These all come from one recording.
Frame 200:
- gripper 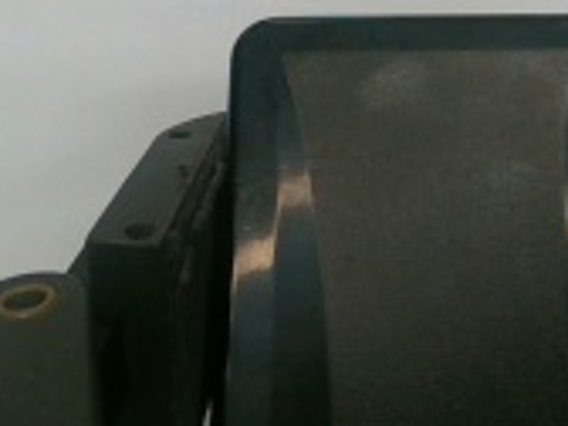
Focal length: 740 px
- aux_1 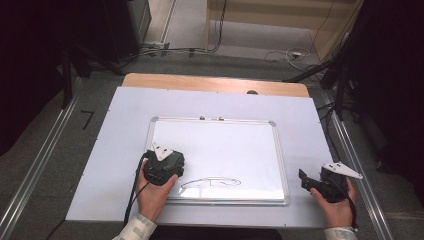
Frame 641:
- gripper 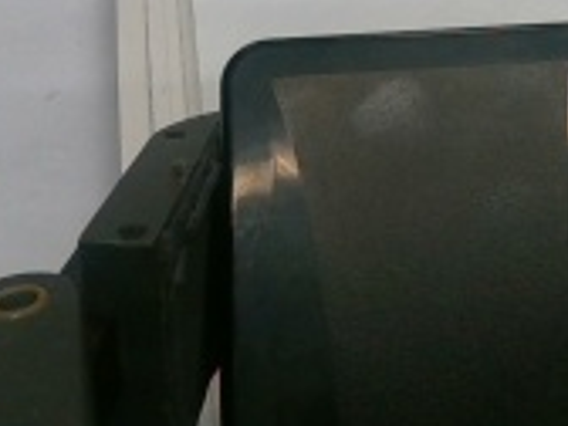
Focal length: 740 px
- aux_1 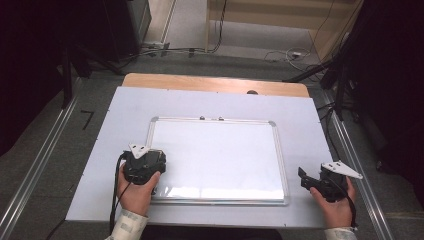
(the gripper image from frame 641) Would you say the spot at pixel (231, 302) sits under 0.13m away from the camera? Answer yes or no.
Yes.
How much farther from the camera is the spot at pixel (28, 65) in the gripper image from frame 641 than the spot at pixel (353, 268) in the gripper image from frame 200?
0.101m.
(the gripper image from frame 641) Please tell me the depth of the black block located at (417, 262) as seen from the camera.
0.074m.
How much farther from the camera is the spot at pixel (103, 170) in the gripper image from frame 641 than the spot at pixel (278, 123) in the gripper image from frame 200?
0.082m.
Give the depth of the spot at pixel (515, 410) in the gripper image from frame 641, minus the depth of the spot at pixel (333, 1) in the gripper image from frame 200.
-0.097m.
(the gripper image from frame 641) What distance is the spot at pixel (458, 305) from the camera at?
0.072m.
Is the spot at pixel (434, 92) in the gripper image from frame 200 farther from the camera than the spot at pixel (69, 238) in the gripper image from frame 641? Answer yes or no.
No.
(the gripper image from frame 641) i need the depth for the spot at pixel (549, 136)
0.078m.
